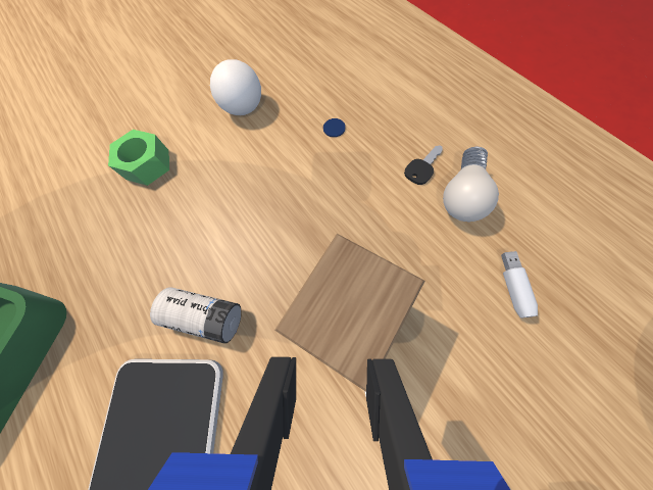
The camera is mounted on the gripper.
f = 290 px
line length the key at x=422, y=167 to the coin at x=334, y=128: 8.5 cm
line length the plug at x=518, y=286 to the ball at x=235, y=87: 25.5 cm
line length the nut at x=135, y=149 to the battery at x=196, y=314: 17.0 cm
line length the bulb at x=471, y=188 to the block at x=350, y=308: 11.7 cm
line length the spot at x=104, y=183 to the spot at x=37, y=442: 19.3 cm
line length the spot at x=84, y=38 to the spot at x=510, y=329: 51.0 cm
